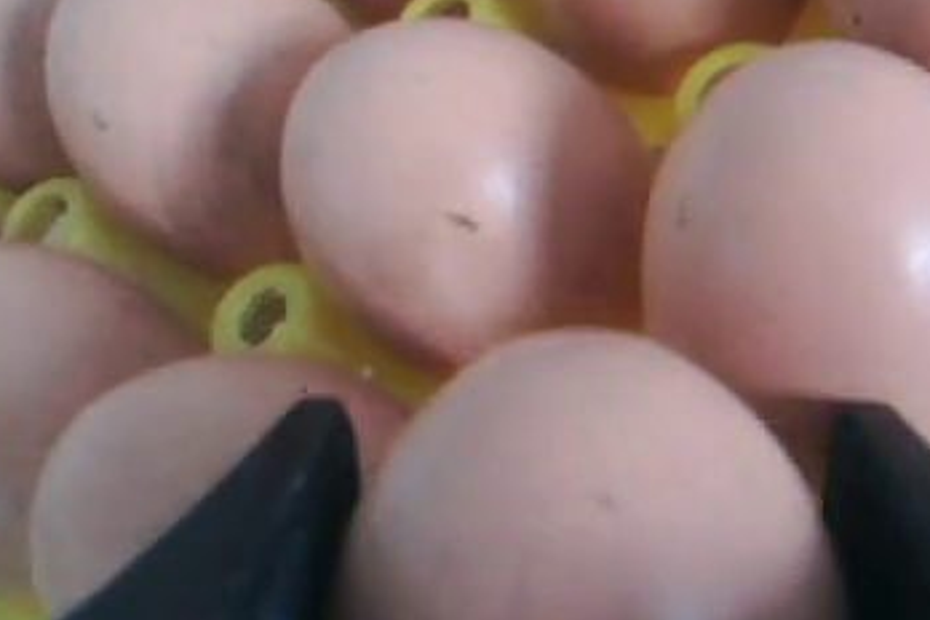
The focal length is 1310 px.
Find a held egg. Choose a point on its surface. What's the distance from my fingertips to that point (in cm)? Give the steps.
Where the fingertips would meet: at (597, 500), depth: about 12.0 cm
Held egg: at (581, 605), depth: about 8.7 cm
Forward = object depth - fingertip depth = 8.7 - 12.0 = -3.3 cm
Right of the fingertips: about -0.1 cm
Down from the fingertips: about -0.2 cm
Distance = sqrt(forward^2 + right^2 + down^2) = sqrt((-3.3)^2 + (-0.1)^2 + (-0.2)^2) = 3.3 cm
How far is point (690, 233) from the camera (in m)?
0.130
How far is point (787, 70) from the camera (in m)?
0.132
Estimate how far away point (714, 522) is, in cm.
9.2
